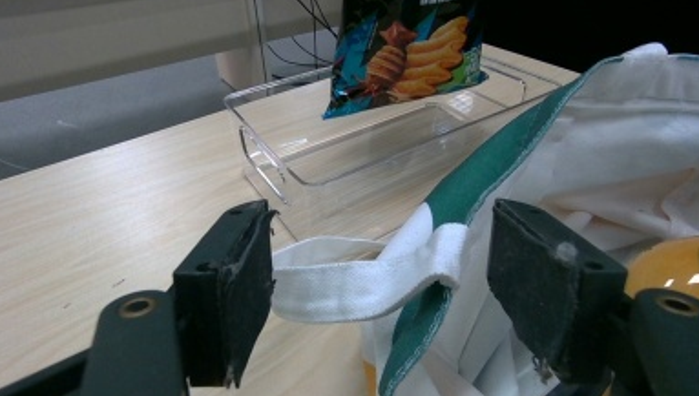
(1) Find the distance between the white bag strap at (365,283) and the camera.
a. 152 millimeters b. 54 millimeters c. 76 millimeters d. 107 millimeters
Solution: a.
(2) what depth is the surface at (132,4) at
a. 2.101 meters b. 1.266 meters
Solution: b.
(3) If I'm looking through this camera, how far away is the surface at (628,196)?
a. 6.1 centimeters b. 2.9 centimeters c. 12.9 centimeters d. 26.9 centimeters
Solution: d.
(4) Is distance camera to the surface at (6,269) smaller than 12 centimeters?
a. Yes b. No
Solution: b.
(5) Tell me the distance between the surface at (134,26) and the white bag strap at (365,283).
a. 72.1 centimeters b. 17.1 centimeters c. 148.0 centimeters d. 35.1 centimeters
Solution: c.
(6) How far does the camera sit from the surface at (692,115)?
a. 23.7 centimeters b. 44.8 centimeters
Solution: a.
